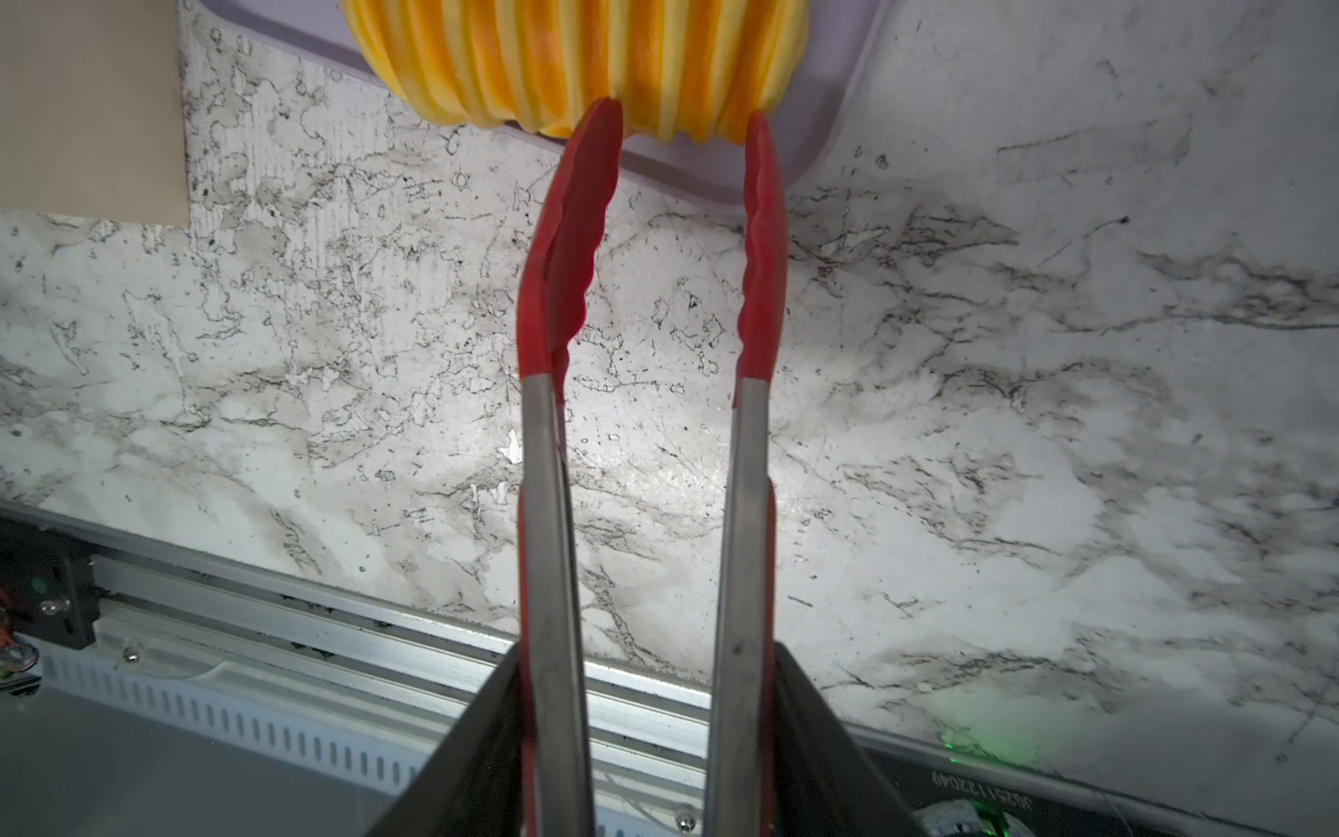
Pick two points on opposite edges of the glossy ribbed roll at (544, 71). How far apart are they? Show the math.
True size ≈ 13.0 cm
Edges: (375, 71), (793, 71)
Size in the image = 793 - 375 = 418 px
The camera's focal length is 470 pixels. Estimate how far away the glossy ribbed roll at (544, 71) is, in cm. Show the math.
Distance = focal length · true size / size in the image = 470 · 13.0 / 418 = 14.6 cm
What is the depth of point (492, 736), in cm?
7.0
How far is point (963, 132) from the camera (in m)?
0.166
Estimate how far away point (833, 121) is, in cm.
16.6
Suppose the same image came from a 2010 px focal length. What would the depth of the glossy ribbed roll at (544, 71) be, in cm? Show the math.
Distance = focal length · true size / size in the image = 2010 · 13.0 / 418 = 62.5 cm
